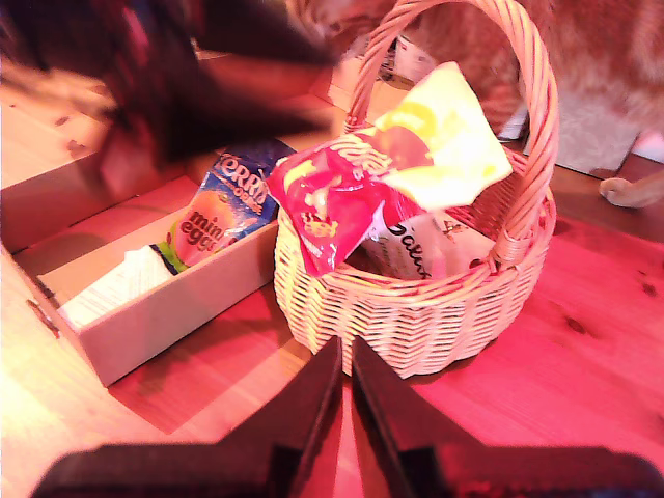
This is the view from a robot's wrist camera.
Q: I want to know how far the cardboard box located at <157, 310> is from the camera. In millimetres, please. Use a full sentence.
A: The cardboard box located at <157, 310> sits 347 millimetres from the camera.
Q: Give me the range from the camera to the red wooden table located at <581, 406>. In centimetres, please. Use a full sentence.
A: In camera coordinates, the red wooden table located at <581, 406> has a depth of 36.5 centimetres.
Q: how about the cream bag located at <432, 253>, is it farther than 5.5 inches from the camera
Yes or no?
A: Yes.
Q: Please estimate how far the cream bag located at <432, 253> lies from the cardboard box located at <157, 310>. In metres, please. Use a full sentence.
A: The straight-line distance between the cream bag located at <432, 253> and the cardboard box located at <157, 310> is 0.206 metres.
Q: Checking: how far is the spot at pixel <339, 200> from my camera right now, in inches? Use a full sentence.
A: From the viewpoint of this photo, the spot at pixel <339, 200> is 8.6 inches away.
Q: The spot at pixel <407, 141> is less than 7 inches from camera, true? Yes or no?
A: No.
